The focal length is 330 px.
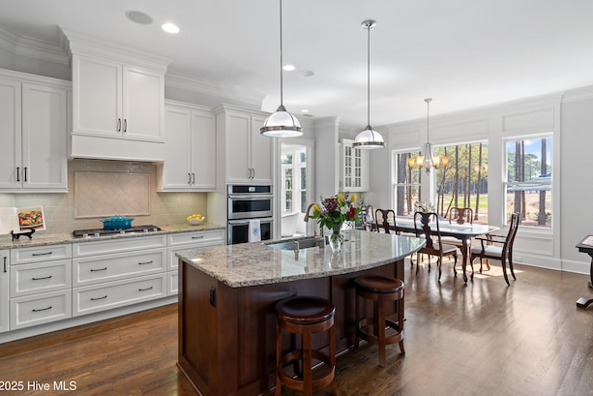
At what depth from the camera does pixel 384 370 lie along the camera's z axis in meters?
2.52

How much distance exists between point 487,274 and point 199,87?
5.26m

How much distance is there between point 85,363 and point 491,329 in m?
3.65

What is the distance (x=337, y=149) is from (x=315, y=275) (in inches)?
206

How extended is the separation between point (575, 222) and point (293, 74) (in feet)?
16.6

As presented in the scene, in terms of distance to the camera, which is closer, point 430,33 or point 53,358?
point 53,358

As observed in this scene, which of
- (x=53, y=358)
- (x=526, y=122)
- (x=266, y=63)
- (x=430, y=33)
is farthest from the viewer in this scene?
(x=526, y=122)

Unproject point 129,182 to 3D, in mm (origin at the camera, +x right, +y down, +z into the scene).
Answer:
(-2112, -196, 4166)

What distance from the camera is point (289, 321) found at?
6.68ft

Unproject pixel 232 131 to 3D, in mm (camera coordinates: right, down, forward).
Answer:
(-869, -910, 4488)

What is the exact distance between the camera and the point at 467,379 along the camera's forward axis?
7.85 ft

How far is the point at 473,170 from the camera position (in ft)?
21.7

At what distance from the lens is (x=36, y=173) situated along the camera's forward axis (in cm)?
334

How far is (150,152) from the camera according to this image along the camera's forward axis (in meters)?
3.86

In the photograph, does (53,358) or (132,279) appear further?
(132,279)

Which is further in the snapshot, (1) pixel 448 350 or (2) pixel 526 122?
(2) pixel 526 122

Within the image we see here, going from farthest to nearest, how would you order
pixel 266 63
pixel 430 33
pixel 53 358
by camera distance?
pixel 266 63 → pixel 430 33 → pixel 53 358

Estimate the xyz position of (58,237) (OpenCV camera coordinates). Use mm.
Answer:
(-2450, 408, 3402)

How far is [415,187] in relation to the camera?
297 inches

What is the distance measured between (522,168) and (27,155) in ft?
23.8

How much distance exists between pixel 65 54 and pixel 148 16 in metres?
1.39

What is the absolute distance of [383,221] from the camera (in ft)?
19.2

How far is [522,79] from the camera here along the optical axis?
15.3ft
